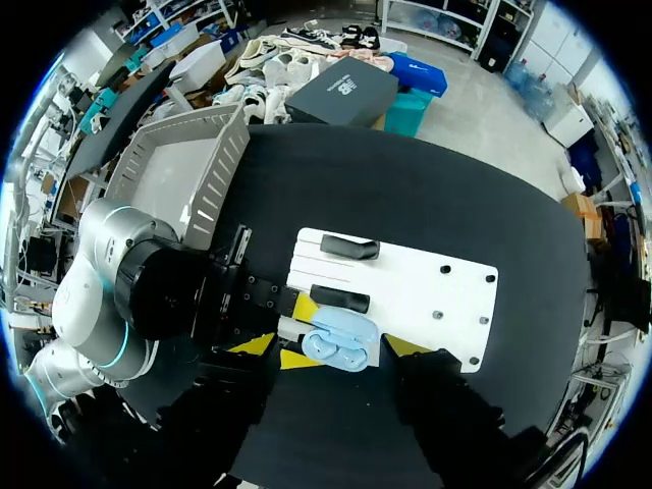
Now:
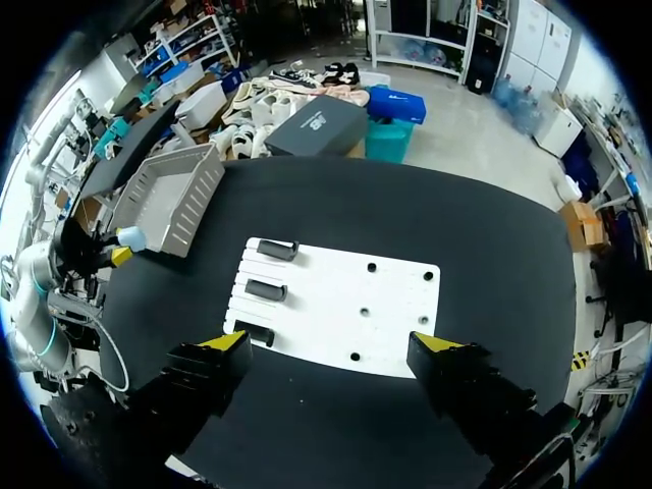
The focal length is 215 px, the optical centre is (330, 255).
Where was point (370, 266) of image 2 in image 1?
[443, 268]
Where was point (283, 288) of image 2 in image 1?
[366, 299]
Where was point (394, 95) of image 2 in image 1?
[415, 64]
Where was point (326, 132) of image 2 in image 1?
[357, 99]
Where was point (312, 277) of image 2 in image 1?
[388, 281]
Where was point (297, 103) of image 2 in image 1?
[320, 63]
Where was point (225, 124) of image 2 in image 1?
[229, 84]
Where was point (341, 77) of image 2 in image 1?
[362, 41]
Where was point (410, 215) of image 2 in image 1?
[474, 213]
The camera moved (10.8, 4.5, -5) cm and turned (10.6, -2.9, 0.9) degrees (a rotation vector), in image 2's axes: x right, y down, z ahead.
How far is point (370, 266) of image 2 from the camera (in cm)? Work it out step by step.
Match in image 1: (443, 268)
Lens distortion: too large to triangulate
Depth ≈ 28.4 cm
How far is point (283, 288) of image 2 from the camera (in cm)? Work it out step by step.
Match in image 1: (366, 299)
Lens distortion: small
With the camera's turn undone = (366, 299) rotated by (-10.6, 2.9, -0.9) degrees = (381, 343)
Parallax in x = 381 - 283 = 98 px
Pixels from centre = 381 - 330 = 51 px
Depth = (focal length * move right - pixels from centre * move ahead) / parallax = (215 * 10.8 - 51 * (-5)) / 98 = (2322 - (-255)) / 98 = 2577 / 98 = 26.3 cm
